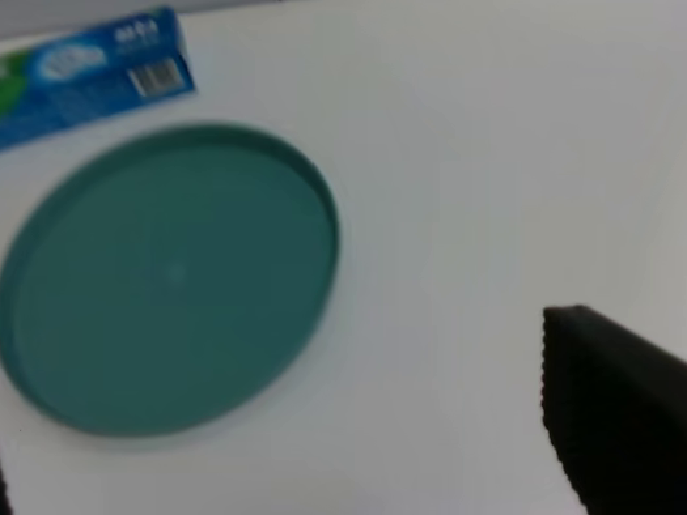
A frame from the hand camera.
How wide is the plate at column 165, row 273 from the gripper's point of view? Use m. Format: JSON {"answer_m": 0.203}
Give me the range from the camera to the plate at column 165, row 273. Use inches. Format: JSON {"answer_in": 18.3}
